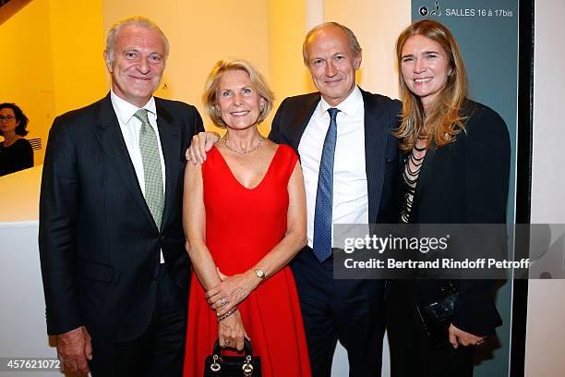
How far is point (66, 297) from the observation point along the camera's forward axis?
1.91 m

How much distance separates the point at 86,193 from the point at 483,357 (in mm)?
2316

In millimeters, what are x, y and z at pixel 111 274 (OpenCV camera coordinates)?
(-704, 355, 1964)

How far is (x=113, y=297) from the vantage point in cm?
199

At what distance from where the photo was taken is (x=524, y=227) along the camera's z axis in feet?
8.38

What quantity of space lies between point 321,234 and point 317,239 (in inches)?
1.4

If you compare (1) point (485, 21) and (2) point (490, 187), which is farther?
(1) point (485, 21)

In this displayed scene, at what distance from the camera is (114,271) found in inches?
77.3

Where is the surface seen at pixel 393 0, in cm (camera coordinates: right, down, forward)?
(66, -112, 284)

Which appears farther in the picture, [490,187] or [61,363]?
[61,363]

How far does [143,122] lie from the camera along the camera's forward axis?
6.73 ft

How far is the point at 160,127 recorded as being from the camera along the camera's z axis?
6.92 ft

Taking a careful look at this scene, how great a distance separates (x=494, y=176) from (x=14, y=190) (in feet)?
9.01

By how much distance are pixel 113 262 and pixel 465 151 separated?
149 cm

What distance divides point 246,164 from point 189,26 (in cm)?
465

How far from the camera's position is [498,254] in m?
1.97

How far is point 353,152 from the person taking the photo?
2.30 metres

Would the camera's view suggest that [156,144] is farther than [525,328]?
No

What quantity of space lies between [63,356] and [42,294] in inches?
18.4

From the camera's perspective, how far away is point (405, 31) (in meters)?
2.09

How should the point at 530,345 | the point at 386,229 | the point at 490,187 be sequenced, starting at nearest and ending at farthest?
the point at 490,187 → the point at 386,229 → the point at 530,345

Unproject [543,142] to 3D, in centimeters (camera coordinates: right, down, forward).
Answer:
(136, -24, 249)

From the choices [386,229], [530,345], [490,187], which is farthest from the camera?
[530,345]
